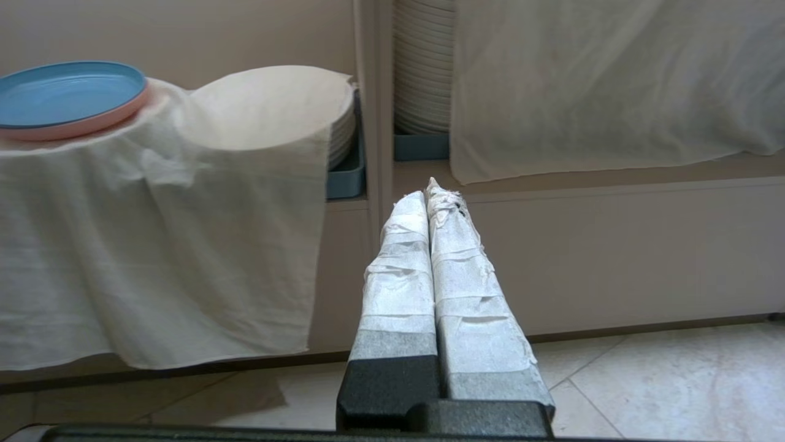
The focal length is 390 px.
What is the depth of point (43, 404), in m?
0.72
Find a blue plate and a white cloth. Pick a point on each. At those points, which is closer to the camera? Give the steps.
Blue plate: at (56, 94), depth ≈ 55.6 cm
White cloth: at (162, 215), depth ≈ 49.4 cm
Depths: 49.4 < 55.6
Answer: white cloth
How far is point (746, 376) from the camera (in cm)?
75.5
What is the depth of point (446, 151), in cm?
57.7
